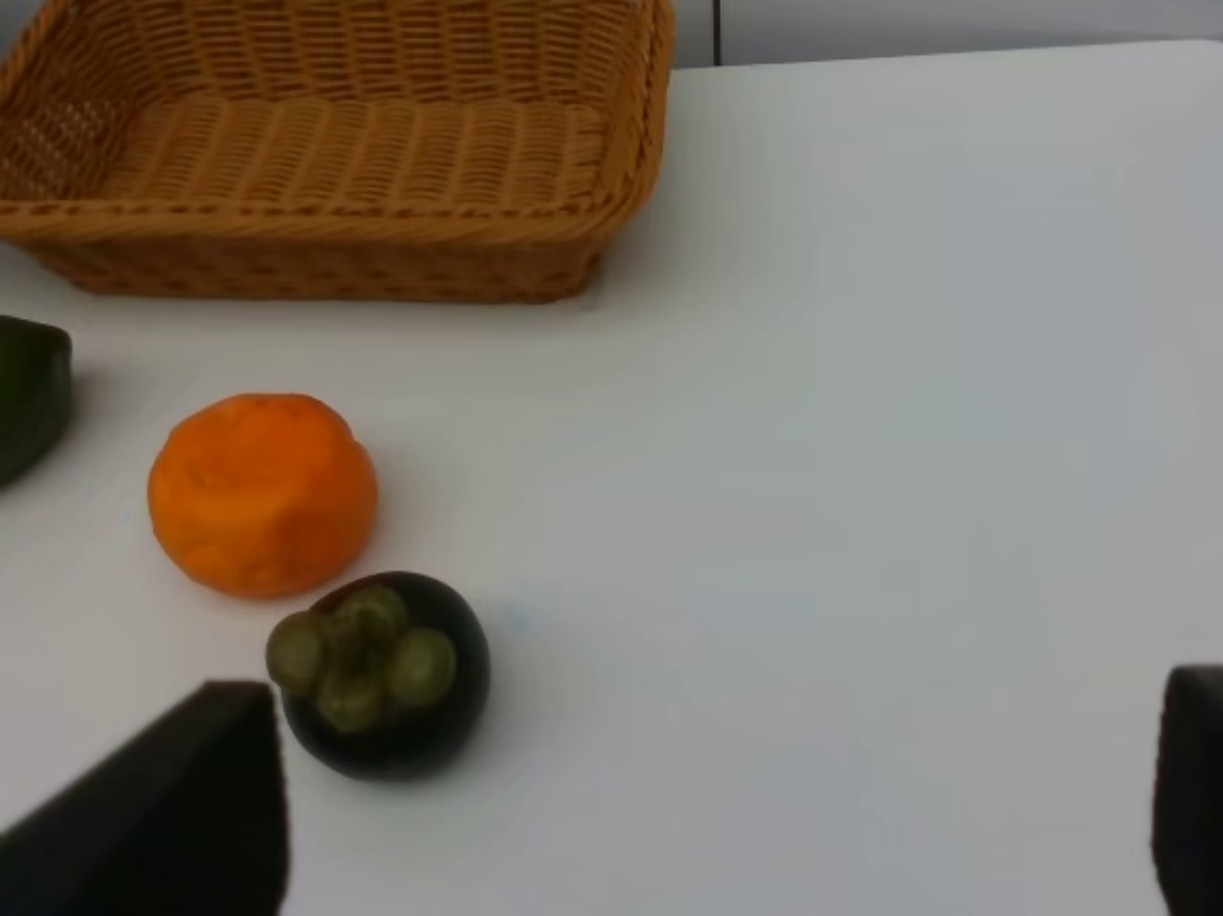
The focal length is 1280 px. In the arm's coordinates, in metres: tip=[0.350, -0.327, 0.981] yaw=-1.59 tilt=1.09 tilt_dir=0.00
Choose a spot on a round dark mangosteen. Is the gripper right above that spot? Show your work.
Round dark mangosteen: at (384, 674)
Going straight down, the gripper lands: below the image
Error right in the image: about -0.099 m
Error up in the image: about 0.131 m
Image right, in the arm's axes = (cos(yaw), sin(yaw)) = (cos(-1.59), sin(-1.59)) = (-0.019, -1.000)
Image up, in the arm's axes = (-sin(yaw), cos(yaw)) = (1.000, -0.019)
Move = error right * image right + error up * image up = -0.099 * (-0.019, -1.000) + 0.131 * (1.000, -0.019) = (0.133, 0.097) m
Goal = tip + move = (0.350, -0.327) + (0.133, 0.097) = (0.483, -0.230) m
Length of the move = sqrt(0.133^2 + 0.097^2) = 0.165 m
Lined up (within 0.02 m)? 0.165 >= 0.02, so no
